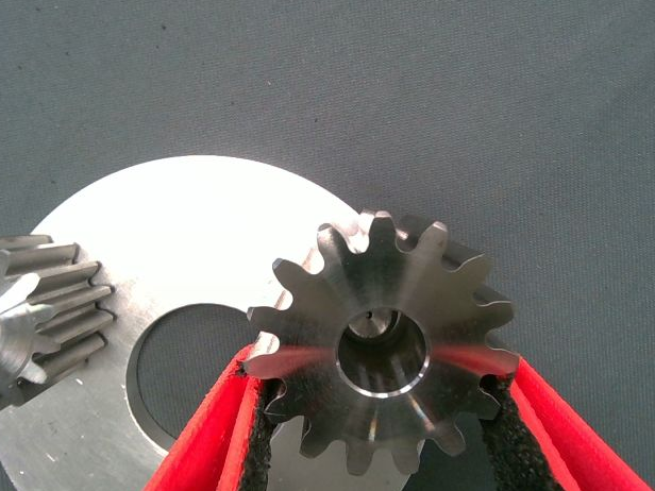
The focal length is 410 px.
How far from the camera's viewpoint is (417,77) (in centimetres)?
12.6

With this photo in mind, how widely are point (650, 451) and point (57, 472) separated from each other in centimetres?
19.5

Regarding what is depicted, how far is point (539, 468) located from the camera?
0.209 feet

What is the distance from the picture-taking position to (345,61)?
125 mm

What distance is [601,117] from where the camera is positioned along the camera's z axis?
0.419 ft

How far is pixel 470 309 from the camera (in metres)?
0.070

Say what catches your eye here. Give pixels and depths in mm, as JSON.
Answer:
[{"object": "larger gear", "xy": [383, 344], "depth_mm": 83}]

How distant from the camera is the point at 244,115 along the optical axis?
125mm

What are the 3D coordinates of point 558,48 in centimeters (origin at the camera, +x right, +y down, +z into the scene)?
(7.3, -6.2, 12.6)

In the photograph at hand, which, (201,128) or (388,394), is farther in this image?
(201,128)

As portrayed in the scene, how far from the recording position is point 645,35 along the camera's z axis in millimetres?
126

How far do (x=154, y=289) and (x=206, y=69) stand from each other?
68mm

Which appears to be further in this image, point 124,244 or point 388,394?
point 124,244

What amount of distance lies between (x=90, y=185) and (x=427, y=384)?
10.7 cm

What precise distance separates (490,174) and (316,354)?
0.089 m

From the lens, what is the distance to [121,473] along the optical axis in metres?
0.128

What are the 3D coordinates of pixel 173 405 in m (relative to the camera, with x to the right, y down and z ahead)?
(-0.049, 0.051, 0.131)
